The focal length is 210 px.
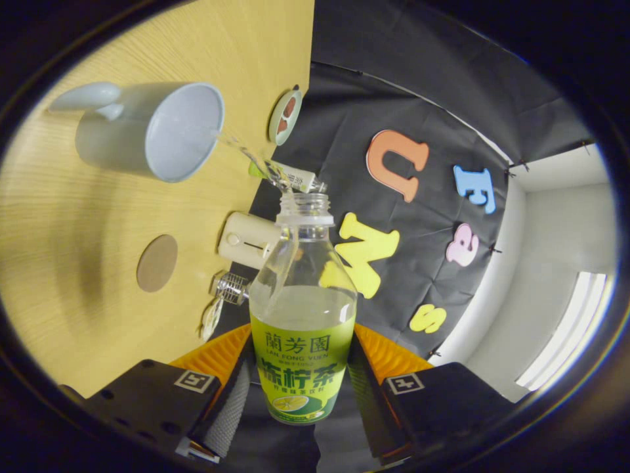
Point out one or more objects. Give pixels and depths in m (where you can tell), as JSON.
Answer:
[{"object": "little round dish", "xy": [285, 117]}, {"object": "cup", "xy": [155, 131]}, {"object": "desk", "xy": [77, 295]}, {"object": "cream box", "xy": [247, 240], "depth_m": 0.494}, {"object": "bottle", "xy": [304, 309], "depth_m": 0.095}, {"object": "thin clear thread", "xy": [254, 158]}]

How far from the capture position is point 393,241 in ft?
2.915

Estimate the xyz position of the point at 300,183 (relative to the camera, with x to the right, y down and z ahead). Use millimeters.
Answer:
(-38, -159, 540)

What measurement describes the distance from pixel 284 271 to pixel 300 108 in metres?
0.862

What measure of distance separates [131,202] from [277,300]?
25.7 centimetres

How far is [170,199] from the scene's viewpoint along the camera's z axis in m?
0.292

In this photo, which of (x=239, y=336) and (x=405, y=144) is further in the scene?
(x=405, y=144)

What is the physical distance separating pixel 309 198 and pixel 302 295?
57mm

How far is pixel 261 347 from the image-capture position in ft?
0.325

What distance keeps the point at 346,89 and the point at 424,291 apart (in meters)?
1.172

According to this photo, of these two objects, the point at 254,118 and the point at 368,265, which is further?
the point at 368,265

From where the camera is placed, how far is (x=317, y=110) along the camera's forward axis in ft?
2.340

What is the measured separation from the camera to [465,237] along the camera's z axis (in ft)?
3.043

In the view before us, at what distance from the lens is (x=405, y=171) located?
0.819 meters

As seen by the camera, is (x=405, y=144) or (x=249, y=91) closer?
(x=249, y=91)

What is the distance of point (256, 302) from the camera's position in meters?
0.102

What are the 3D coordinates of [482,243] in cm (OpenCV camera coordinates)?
(98.8, 3.9, 95.2)

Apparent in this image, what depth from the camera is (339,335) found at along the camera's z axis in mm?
97
